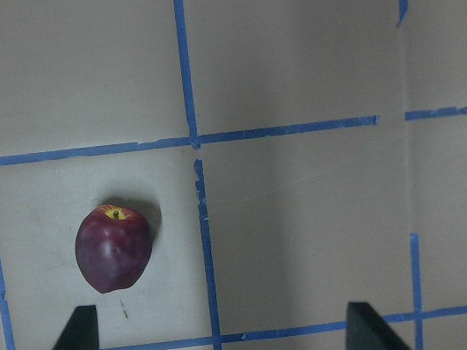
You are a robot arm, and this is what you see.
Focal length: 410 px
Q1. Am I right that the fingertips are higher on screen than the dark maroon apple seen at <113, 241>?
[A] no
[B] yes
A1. [A]

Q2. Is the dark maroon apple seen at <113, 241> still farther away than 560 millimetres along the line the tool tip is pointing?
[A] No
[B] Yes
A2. [A]

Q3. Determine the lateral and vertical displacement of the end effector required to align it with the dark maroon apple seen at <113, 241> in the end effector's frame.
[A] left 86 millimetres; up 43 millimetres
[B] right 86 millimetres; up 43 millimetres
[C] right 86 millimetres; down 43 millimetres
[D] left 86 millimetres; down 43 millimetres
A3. [D]

